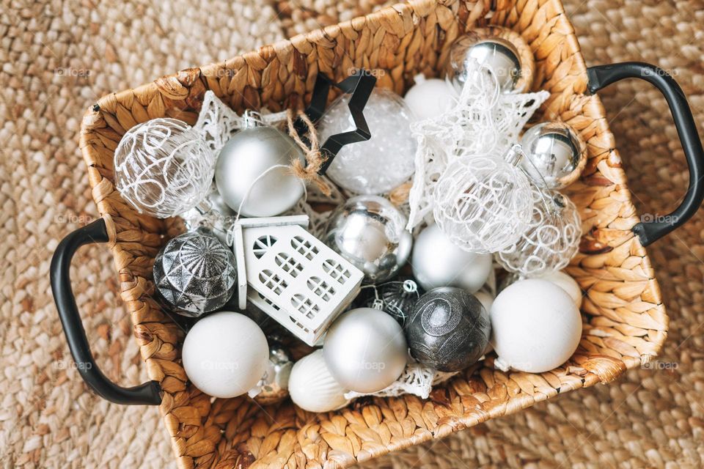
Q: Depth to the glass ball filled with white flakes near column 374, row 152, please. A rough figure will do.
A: 29 inches
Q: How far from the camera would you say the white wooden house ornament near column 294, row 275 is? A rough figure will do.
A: 27 inches
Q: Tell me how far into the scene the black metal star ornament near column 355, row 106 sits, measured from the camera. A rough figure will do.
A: 27 inches
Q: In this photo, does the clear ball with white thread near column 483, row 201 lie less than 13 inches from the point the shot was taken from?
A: No
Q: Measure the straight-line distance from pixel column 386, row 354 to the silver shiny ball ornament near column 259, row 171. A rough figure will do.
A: 7 inches
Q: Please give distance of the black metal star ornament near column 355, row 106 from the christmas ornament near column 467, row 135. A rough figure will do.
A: 4 inches
